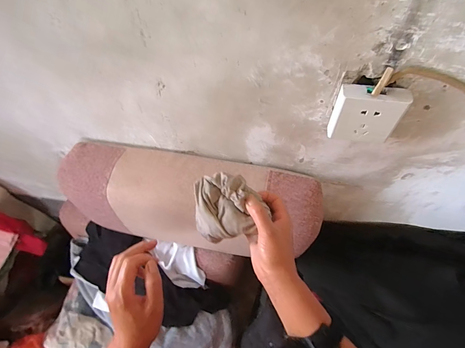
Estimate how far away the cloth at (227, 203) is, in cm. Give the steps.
Opposite edges: (195, 212), (271, 212)
Actual size ≈ 11.2 cm
Size in the image = 271 − 195 = 76 px
Focal length ≈ 280 px
Depth = focal length × actual size ÷ size in the image = 280 × 11.2 ÷ 76 = 41.3 cm
